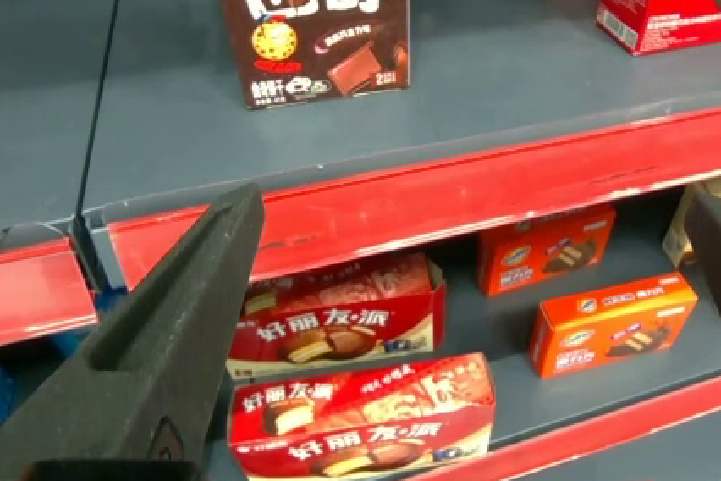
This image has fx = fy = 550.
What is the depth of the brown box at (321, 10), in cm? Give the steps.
Actual span ≈ 8.9 cm
Opposite edges: (223, 12), (406, 10)
Span in the image = √((406 − 223)² + (12 − 10)²) = 183 px
Depth = focal length × actual span ÷ span in the image = 550 × 8.9 ÷ 183 = 26.7 cm
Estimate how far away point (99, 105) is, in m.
0.30
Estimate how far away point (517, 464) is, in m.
0.61
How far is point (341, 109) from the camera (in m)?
0.30
